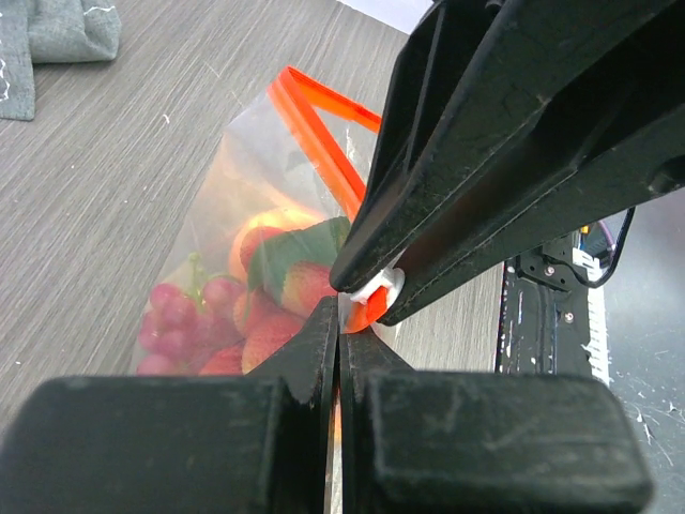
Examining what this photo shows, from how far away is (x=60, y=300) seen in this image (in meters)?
0.322

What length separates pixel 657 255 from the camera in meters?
0.550

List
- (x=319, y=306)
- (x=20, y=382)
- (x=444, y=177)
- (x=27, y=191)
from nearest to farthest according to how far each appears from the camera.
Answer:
(x=444, y=177) → (x=319, y=306) → (x=20, y=382) → (x=27, y=191)

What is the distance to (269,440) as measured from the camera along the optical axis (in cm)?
3.4

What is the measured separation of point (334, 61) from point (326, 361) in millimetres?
532

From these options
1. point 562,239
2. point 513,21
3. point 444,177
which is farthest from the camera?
point 562,239

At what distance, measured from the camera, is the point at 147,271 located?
13.84 inches

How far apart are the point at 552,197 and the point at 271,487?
8.0cm

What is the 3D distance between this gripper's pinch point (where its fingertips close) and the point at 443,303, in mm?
294

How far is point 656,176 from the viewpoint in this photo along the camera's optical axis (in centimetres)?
8.0

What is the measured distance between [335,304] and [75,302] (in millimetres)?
281

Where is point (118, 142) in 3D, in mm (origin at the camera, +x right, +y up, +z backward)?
(-215, 111, -399)

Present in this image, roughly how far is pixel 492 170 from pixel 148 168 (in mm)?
371

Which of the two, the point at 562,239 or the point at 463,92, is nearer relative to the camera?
the point at 463,92

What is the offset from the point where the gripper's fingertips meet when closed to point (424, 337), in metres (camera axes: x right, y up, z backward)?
(0.080, -0.058, -0.249)

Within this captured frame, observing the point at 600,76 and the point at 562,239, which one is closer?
the point at 600,76

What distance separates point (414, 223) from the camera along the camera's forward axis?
99mm

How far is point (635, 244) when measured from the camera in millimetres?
548

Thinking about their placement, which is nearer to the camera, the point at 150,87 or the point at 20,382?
the point at 20,382

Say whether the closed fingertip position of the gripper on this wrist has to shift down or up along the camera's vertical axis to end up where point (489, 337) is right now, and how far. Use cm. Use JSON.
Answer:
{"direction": "down", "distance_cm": 6.2}

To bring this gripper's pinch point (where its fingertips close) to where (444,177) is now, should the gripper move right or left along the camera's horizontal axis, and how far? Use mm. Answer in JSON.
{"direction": "right", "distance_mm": 24}

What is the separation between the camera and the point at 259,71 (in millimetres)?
496

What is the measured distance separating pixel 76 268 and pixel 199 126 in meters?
0.187

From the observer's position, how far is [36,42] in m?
0.384

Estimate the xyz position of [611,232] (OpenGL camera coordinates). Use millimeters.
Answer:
(347, 34, -537)

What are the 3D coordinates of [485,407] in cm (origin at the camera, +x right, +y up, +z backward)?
(1.1, -1.2, -3.3)

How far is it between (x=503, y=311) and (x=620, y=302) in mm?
169
